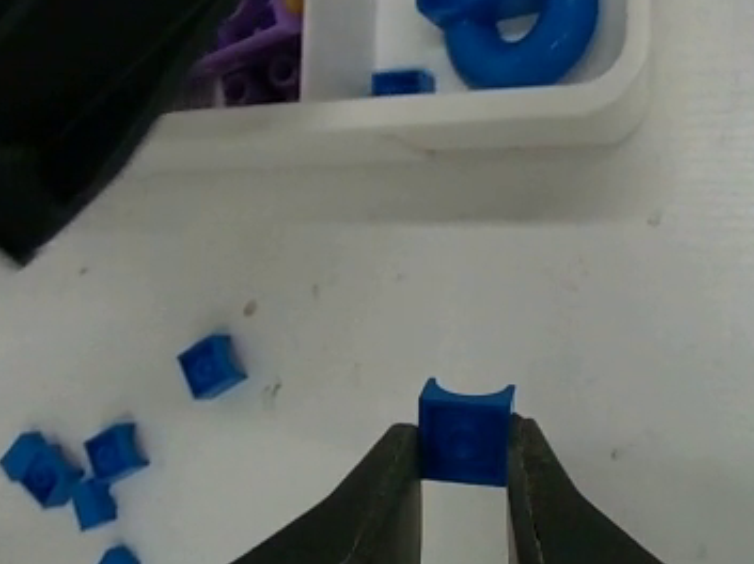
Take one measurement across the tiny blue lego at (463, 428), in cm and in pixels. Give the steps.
Actual size ~ 1.5 cm
Edge pixels: (460, 481), (466, 396)
Apparent size = sqrt((466 - 460)**2 + (481 - 396)**2) = 85 px
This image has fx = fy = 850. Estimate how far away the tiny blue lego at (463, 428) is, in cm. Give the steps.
Depth = focal length * actual size / apparent size = 850 * 1.5 / 85 = 15.0 cm
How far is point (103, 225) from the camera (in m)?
0.288
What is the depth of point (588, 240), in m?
0.232
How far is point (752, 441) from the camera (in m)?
0.217
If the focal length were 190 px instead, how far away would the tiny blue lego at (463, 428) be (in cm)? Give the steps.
Depth = focal length * actual size / apparent size = 190 * 1.5 / 85 = 3.4 cm
